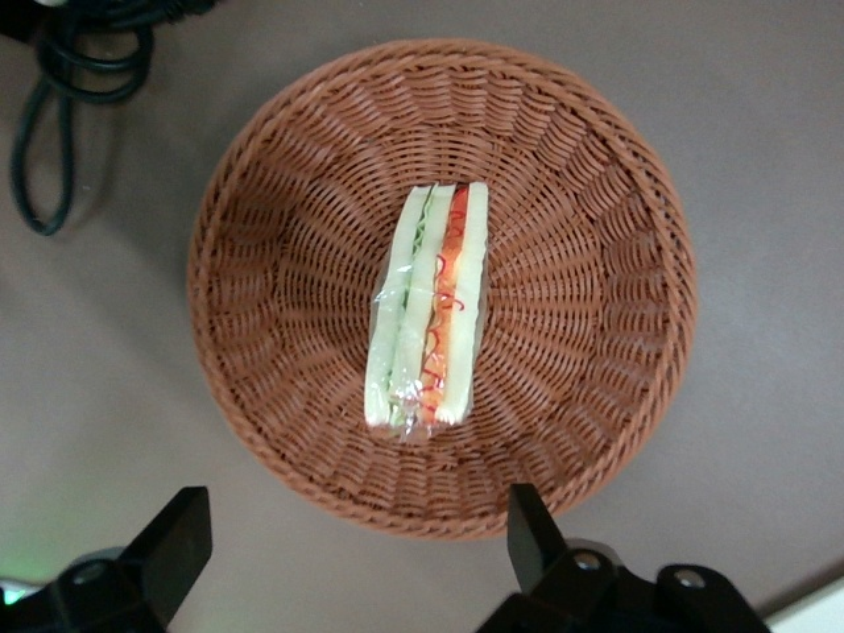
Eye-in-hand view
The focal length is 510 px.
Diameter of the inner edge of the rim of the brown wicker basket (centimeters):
27 centimeters
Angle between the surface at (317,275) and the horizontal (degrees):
5 deg
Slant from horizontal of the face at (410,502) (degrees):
56 deg
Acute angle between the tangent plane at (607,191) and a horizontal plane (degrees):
60 deg
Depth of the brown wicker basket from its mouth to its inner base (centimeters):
4 centimeters
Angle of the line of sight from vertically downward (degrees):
13 deg
